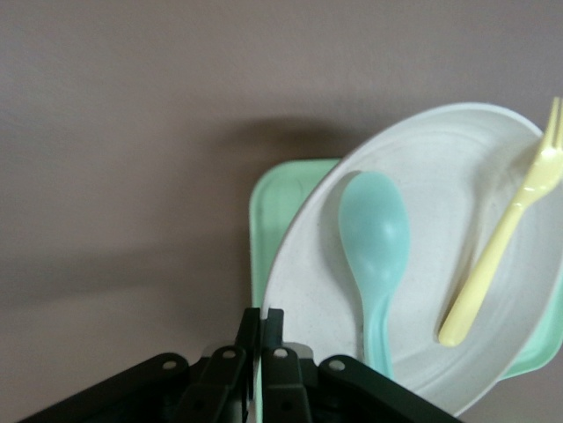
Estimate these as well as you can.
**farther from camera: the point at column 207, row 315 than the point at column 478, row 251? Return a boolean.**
True

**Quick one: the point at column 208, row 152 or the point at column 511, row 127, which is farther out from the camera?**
The point at column 208, row 152.

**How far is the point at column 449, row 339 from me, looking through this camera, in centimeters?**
21.6 cm.

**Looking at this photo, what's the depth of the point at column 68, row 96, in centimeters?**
19.5 cm.

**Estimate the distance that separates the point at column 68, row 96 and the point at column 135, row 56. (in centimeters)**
4.5 cm.

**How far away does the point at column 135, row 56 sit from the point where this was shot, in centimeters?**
19.9 cm.

